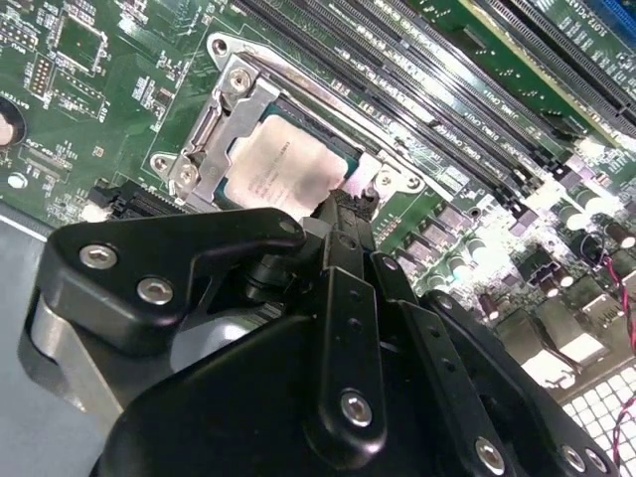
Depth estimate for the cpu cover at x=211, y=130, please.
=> 15.6 centimetres
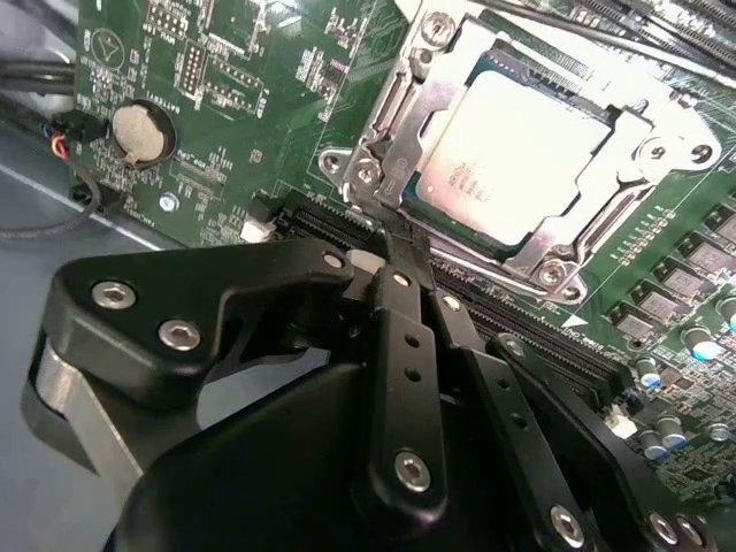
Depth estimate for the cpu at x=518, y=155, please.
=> 13.2 centimetres
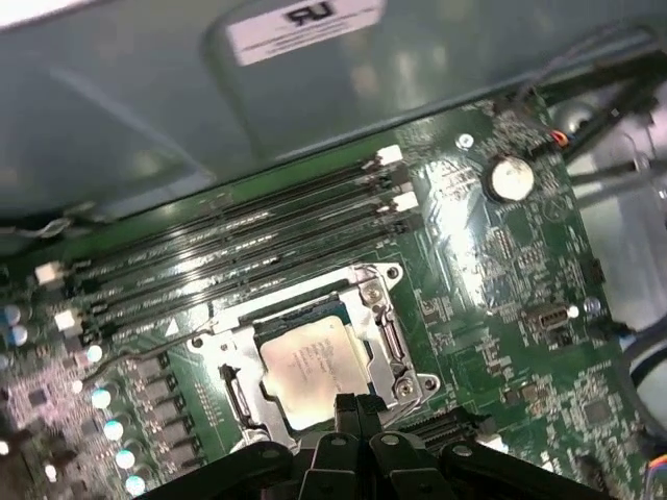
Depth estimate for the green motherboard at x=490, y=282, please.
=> 19.6 centimetres
